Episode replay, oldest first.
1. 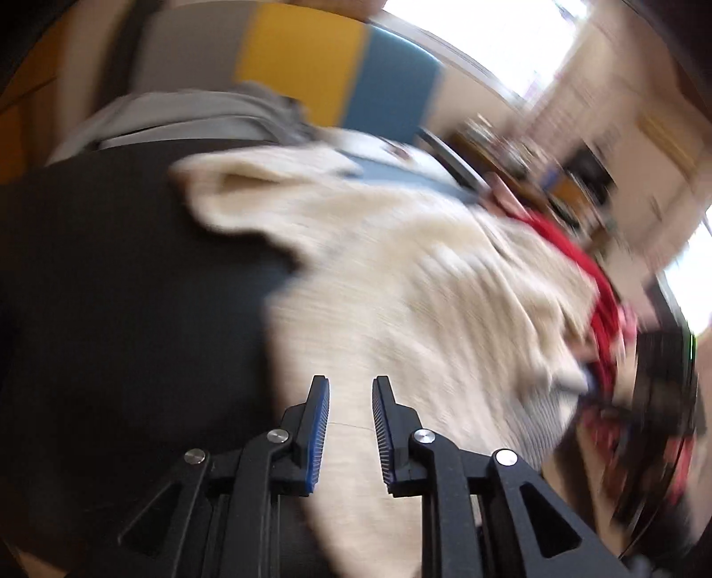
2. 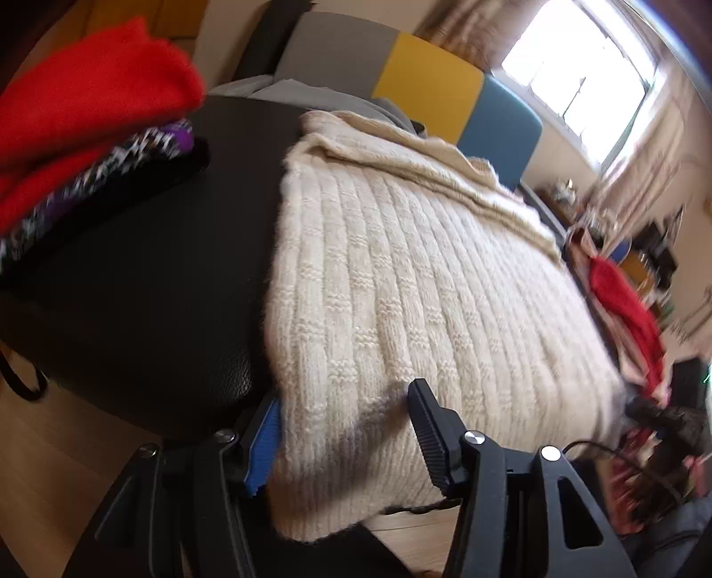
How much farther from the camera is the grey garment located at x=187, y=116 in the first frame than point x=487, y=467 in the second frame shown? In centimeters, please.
40.7

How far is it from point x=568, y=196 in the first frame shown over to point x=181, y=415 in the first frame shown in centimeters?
242.9

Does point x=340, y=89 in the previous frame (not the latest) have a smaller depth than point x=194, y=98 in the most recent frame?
Nope.

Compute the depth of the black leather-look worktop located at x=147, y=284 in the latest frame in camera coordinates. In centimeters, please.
12.2

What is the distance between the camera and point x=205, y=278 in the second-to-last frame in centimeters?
22.2

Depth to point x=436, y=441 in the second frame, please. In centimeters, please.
8.2

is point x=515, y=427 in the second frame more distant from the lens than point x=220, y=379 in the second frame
Yep.

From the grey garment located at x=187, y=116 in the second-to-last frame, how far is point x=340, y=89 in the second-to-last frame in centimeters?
52.8

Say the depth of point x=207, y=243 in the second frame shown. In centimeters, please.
15.4

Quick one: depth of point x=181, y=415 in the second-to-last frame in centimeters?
15.3

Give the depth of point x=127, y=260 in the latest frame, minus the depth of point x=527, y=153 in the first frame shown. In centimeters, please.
-100.3

